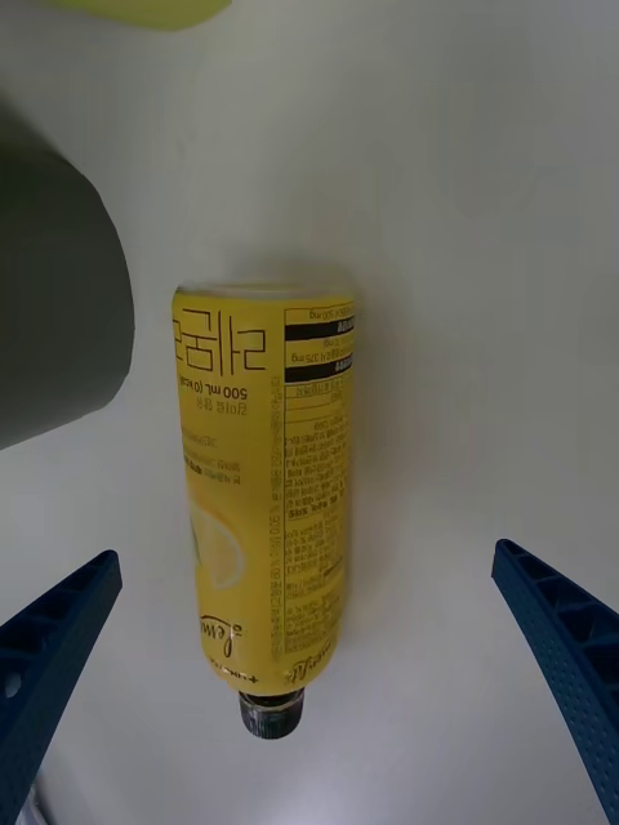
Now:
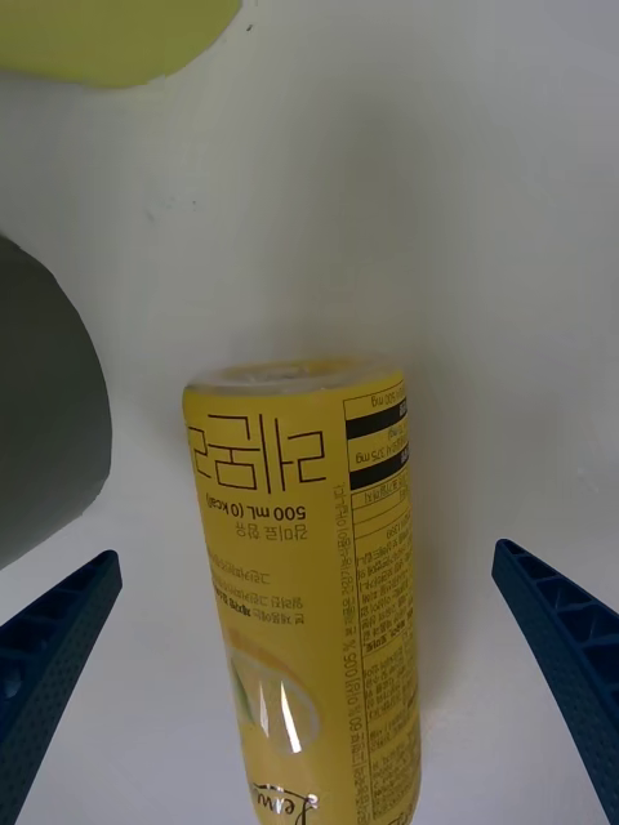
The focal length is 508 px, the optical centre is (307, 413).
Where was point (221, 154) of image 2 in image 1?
[238, 97]
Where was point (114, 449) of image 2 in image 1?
[134, 350]
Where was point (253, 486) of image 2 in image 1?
[210, 368]
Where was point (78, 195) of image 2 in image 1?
[123, 122]
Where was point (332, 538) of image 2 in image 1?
[266, 418]
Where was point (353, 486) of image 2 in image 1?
[288, 379]
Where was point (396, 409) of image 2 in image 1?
[334, 325]
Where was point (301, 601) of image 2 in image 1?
[238, 466]
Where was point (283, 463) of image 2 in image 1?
[233, 352]
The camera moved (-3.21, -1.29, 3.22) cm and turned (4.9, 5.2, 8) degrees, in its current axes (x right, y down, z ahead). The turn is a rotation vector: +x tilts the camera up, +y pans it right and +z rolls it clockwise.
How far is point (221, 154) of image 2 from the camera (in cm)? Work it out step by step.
Match in image 1: (238, 97)
Lens distortion: small
With the camera's turn undone = (238, 97) rotated by (-4.9, -5.2, -8) degrees = (155, 164)
Shift in x = 155 - 221 = -66 px
Pixels from centre = 155 - 307 = -152 px
Depth = (focal length × move right - pixels from centre × move ahead) / shift = (508 × (-3.21) - (-152) × 3.22) / (-66) = (-1630.68 - (-489.44)) / (-66) = -1141.24 / (-66) = 17.3 cm
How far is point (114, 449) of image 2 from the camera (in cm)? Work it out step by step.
Match in image 1: (134, 350)
Lens distortion: small
With the camera's turn undone = (134, 350) rotated by (-4.9, -5.2, -8) degrees = (78, 421)
Shift in x = 78 - 114 = -36 px
Pixels from centre = 78 - 307 = -229 px
Depth = (focal length × move right - pixels from centre × move ahead) / shift = (508 × (-3.21) - (-229) × 3.22) / (-36) = (-1630.68 - (-737.38)) / (-36) = -893.3 / (-36) = 24.8 cm
